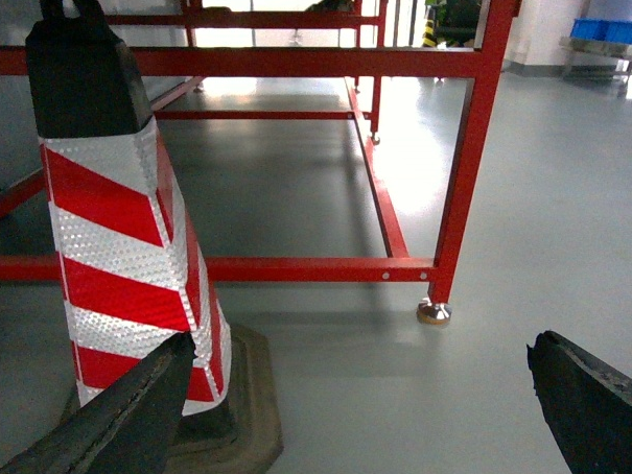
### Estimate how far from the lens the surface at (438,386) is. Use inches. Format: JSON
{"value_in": 31.0}

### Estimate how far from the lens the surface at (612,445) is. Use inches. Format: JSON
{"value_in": 3.0}

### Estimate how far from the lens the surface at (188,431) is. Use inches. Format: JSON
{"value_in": 25.1}

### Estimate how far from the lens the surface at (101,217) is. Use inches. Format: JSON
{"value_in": 19.1}

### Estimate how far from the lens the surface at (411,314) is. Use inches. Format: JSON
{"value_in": 38.1}

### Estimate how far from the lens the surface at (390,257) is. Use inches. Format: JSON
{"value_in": 37.2}

